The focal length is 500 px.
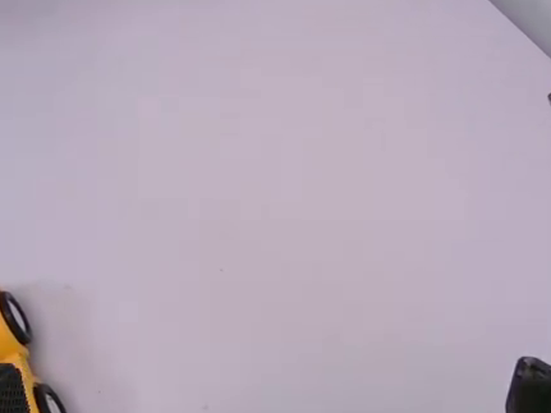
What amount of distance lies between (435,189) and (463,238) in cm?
3.3

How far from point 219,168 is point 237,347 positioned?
0.10 meters

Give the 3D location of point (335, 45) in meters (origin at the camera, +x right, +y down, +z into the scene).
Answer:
(0.041, -0.111, 0.345)

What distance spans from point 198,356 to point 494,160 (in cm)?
20.8

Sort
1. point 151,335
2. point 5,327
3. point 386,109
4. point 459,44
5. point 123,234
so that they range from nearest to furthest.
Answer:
point 5,327, point 151,335, point 123,234, point 386,109, point 459,44

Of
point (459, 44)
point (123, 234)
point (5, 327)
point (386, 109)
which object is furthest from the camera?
point (459, 44)

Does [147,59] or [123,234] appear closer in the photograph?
[123,234]

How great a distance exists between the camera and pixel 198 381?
0.23 meters

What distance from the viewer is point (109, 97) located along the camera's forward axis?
1.014 feet

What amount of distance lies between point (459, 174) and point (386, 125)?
53 millimetres

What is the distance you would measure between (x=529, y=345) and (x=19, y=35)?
0.36 meters

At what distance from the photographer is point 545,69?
35.0 centimetres

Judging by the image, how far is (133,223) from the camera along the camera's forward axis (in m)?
0.27

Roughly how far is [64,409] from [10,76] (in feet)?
0.69

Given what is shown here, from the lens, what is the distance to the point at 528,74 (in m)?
0.35

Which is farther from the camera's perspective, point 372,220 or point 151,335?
point 372,220

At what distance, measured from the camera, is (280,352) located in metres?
0.24

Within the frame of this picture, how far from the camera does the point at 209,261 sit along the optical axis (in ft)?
0.86

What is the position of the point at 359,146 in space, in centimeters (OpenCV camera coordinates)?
(5.1, -3.6, 30.4)

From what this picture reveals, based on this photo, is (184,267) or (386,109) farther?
(386,109)

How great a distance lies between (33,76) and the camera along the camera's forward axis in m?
0.31

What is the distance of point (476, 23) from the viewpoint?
0.37m

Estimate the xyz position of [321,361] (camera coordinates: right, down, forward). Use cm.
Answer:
(2.2, 7.4, 24.1)
